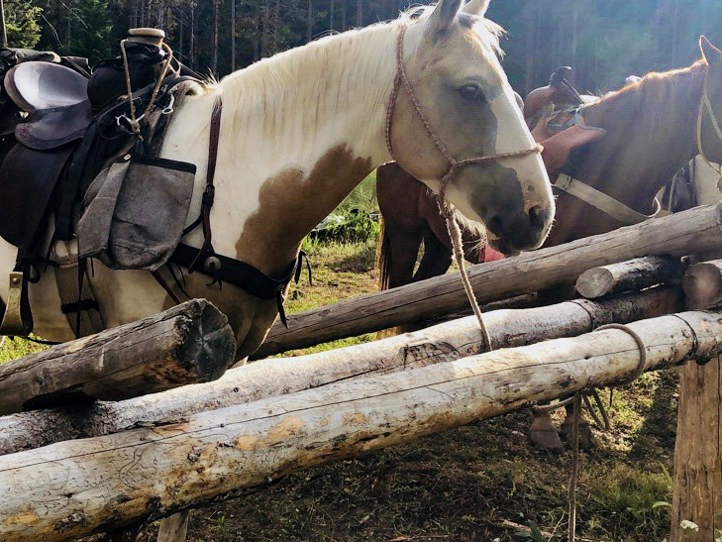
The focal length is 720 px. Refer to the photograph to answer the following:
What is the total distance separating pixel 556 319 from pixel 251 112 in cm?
139

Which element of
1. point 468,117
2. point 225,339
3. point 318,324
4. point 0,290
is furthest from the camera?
point 318,324

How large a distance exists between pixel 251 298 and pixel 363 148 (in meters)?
0.65

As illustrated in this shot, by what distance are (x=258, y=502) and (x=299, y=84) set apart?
2194 mm

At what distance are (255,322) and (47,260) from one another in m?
0.83

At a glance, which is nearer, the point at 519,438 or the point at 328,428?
the point at 328,428

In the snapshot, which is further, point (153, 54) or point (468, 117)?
point (153, 54)

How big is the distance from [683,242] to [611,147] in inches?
63.1

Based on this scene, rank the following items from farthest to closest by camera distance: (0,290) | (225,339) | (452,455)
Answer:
(452,455)
(0,290)
(225,339)

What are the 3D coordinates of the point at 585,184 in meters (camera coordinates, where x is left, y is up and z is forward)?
(-1.34, 0.52, 4.64)

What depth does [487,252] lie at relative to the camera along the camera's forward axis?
5058 mm

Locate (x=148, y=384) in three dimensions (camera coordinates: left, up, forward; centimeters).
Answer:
(44, -23, 144)

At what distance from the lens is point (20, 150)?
2.71 m

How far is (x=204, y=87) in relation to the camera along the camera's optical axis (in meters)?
2.87

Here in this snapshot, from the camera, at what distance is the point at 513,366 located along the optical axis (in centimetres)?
211

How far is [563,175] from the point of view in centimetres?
466

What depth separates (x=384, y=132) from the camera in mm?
2411

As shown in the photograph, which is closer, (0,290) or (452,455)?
(0,290)

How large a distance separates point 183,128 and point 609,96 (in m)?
3.16

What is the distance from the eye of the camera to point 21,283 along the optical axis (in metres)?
2.64

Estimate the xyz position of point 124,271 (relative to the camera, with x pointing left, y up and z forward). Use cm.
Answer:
(84, 0, 248)

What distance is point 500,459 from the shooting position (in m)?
4.41

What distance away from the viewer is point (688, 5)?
4042 centimetres
